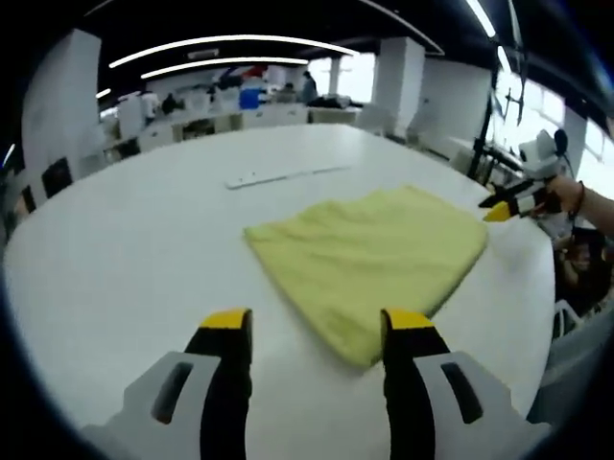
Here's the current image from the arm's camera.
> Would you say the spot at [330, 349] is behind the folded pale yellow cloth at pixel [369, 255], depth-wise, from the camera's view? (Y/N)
N
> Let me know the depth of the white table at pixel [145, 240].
Maybe 22.3 cm.
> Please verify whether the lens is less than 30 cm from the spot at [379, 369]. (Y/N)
Y
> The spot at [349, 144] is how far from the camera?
68.7 cm, roughly.
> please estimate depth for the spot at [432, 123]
Depth: 365.1 cm.
